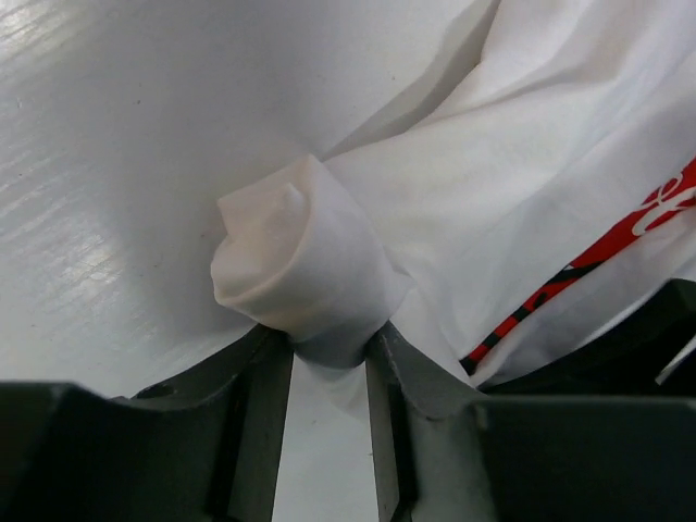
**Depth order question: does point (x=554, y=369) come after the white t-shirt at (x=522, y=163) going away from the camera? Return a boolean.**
True

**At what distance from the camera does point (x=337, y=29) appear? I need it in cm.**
11.2 centimeters

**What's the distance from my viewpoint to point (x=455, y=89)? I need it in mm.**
132 millimeters

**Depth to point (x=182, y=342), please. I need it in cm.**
14.1 centimeters

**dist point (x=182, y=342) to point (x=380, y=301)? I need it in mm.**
67 millimeters

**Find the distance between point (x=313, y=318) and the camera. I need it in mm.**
128 millimeters

